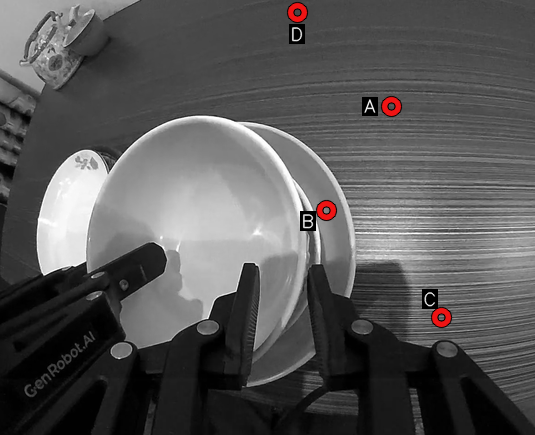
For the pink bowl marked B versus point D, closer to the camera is the pink bowl marked B.
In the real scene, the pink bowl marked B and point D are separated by 0.25 m, point to point.
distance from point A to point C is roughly 0.17 m
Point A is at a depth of 0.21 m.
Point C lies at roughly 0.17 m from the camera.
